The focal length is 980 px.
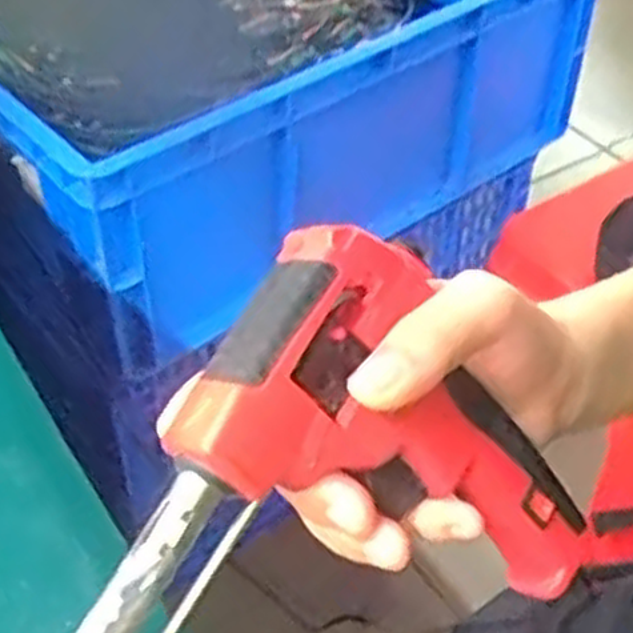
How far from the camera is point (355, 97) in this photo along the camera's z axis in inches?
33.36

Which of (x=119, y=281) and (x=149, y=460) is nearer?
(x=119, y=281)

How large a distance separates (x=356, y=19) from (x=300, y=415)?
70.5cm

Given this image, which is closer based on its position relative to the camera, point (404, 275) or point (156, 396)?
point (404, 275)

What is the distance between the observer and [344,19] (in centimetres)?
89.7

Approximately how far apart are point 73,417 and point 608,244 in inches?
21.04

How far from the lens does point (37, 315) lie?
34.67 inches

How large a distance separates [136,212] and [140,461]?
280 mm

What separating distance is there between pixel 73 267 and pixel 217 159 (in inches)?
8.31

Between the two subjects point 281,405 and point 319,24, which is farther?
point 319,24

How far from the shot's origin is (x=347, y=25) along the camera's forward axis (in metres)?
0.892

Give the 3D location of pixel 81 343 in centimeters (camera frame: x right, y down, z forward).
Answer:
(-22.1, 2.5, 91.4)

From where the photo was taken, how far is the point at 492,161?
3.447 ft

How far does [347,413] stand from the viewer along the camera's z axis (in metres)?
0.283

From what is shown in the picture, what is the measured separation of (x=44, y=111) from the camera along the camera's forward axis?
2.817ft

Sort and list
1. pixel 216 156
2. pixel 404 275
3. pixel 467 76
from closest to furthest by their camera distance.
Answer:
pixel 404 275 < pixel 216 156 < pixel 467 76

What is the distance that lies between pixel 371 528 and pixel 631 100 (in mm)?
2127

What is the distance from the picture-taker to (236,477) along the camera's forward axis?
25.7cm

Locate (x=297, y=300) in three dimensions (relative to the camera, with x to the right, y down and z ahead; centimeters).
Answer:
(-0.5, -0.4, 27.1)

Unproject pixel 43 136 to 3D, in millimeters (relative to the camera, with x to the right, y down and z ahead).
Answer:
(-217, -143, 764)

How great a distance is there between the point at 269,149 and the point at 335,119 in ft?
0.262

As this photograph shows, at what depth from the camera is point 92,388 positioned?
0.919 meters

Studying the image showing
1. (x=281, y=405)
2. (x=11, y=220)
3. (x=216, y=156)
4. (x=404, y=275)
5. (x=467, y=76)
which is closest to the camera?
(x=281, y=405)
